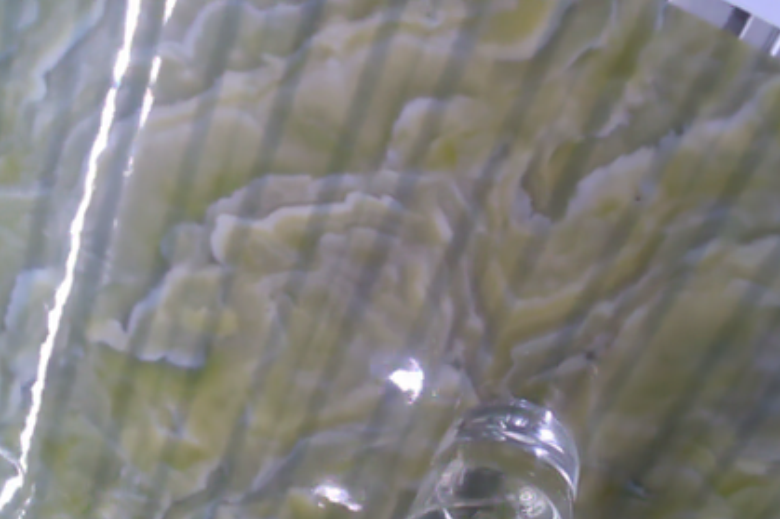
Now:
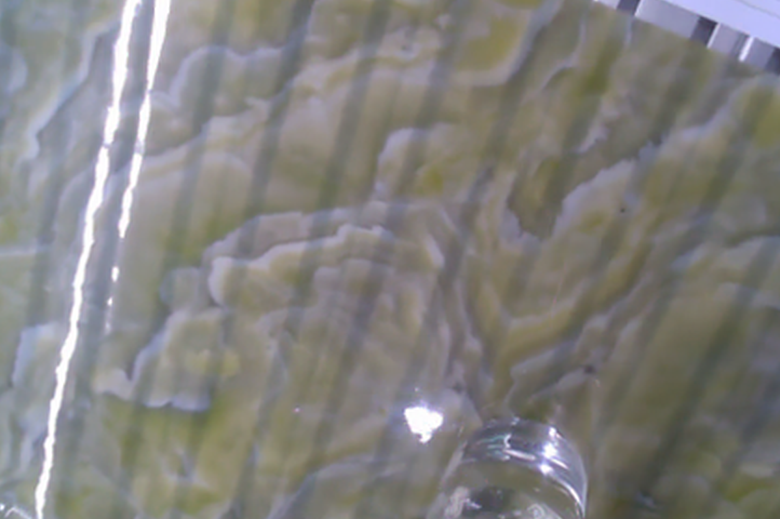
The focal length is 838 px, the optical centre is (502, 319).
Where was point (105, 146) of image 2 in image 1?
[112, 91]
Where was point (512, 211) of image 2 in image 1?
[526, 190]
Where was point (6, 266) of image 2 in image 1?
[5, 208]
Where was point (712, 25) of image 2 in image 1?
[745, 16]
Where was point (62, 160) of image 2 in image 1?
[69, 104]
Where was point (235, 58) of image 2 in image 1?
[254, 12]
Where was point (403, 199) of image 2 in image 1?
[415, 171]
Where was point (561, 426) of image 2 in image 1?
[558, 411]
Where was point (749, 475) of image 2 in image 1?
[742, 471]
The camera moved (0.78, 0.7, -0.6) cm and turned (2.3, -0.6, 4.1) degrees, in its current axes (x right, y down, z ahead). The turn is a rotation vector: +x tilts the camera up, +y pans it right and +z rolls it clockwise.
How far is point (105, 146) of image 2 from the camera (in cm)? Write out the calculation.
Match in image 1: (112, 91)
Lens distortion: small
Corrected for the turn = (112, 91) rotated by (-2.3, 0.6, -4.1) degrees = (112, 155)
Parallax in y = 155 − 146 = 9 px, too small to triangulate
Estimated depth ≈ 48.6 cm
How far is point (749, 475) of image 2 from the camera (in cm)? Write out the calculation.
Match in image 1: (742, 471)
Lens distortion: small
Corrected for the turn = (742, 471) rotated by (-2.3, 0.6, -4.1) degrees = (765, 488)
Parallax in x = 765 − 749 = 16 px
Pixels from centre = 765 − 502 = 263 px
Depth = (focal length × move right − pixels from centre × move ahead) / parallax = (838 × 0.78 − 263 × (-0.6)) / 16 = (653.64 − (-157.8)) / 16 = 811.44 / 16 = 50.7 cm
